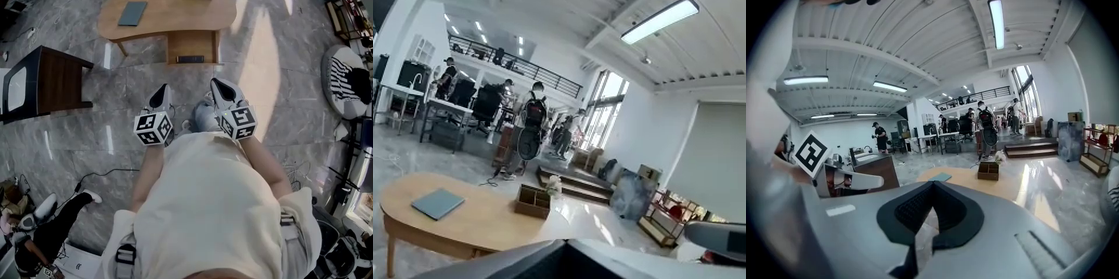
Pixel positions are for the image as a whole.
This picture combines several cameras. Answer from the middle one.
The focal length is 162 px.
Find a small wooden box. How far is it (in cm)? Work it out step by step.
Location: (533, 199)
Endpoints: (517, 198), (550, 207)
Apparent size = sqrt((550 - 517)^2 + (207 - 198)^2) = 34 px
Physical size ≈ 20.0 cm
Distance = focal length * physical size / apparent size = 162 * 20.0 / 34 = 95.3 cm
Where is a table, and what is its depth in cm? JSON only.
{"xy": [463, 224], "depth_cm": 58.3}
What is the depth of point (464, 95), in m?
3.011
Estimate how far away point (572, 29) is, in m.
2.575
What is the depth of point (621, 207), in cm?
260.8
